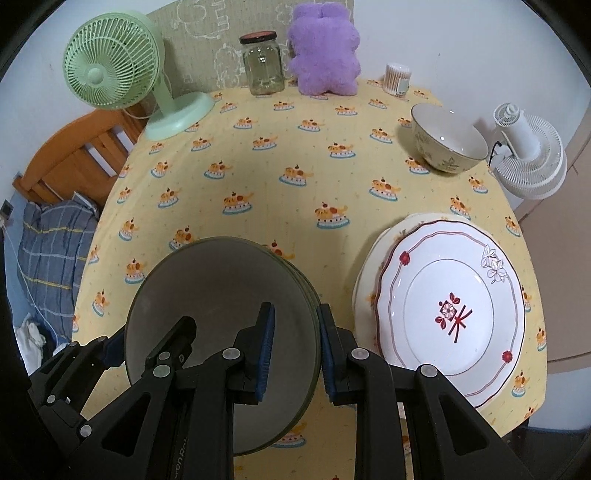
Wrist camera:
For this image, determine the depth of the floral bowl at (447, 140). Answer in millimeters. Number only. -> 258
From the camera, how far is the desk at (295, 206)? Answer in millimeters. Number only. -> 259
quick q: the spot at (351, 343) under 100 millimeters from the cam? Write 1 for yes and 0 for no. -> 1
